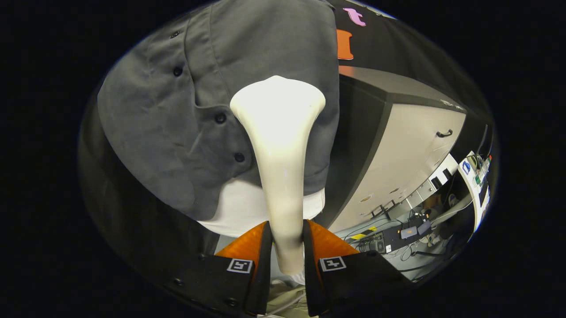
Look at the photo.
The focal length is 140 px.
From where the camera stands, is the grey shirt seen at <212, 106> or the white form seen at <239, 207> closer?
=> grey shirt
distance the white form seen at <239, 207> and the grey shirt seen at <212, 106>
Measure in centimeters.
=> 22.3
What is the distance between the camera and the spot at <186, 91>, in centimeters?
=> 12.7
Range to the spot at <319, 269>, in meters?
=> 0.061
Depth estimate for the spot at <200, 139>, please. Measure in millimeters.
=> 179
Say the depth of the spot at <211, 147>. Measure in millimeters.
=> 189
